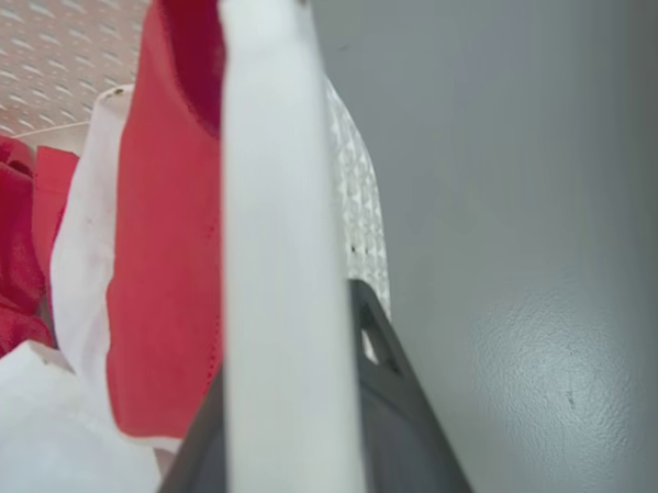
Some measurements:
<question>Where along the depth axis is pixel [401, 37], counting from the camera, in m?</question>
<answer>0.215m</answer>
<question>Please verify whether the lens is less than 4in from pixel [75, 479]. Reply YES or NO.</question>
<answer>NO</answer>
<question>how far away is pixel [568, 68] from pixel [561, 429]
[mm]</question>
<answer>130mm</answer>
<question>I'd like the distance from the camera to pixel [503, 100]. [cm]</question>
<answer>20.4cm</answer>
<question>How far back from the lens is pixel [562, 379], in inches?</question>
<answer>7.7in</answer>
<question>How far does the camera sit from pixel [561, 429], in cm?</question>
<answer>19.5cm</answer>
